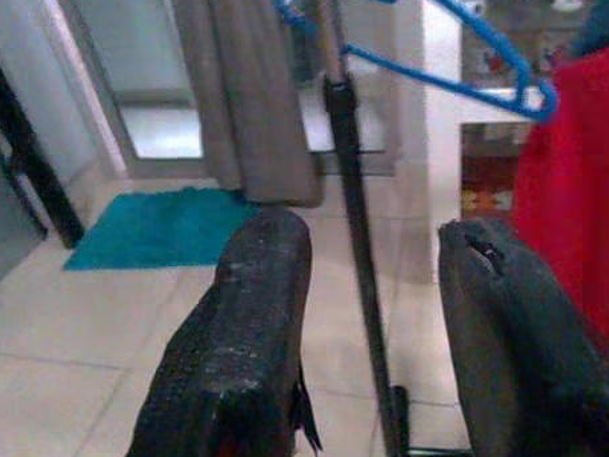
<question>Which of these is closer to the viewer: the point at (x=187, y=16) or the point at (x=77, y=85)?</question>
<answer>point at (x=187, y=16)</answer>
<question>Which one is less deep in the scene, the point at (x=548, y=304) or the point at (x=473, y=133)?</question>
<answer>point at (x=548, y=304)</answer>
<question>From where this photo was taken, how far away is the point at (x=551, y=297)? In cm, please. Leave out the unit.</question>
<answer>6.8</answer>
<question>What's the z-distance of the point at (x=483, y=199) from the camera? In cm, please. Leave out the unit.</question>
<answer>121.1</answer>
